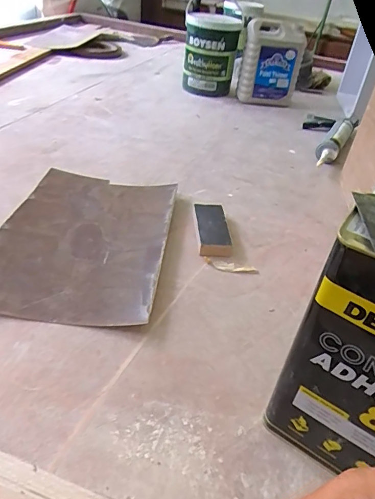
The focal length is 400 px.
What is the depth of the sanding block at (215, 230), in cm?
69.1
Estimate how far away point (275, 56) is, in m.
1.308
